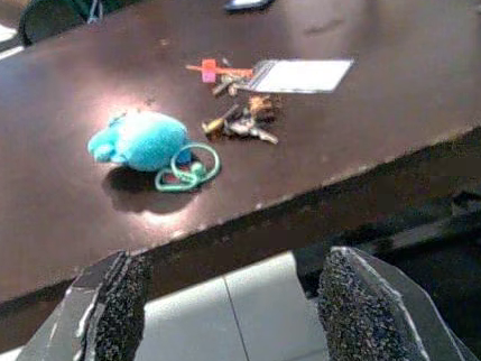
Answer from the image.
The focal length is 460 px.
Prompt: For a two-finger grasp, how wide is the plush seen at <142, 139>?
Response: 2in

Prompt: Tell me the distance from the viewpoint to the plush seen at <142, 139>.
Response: 15in

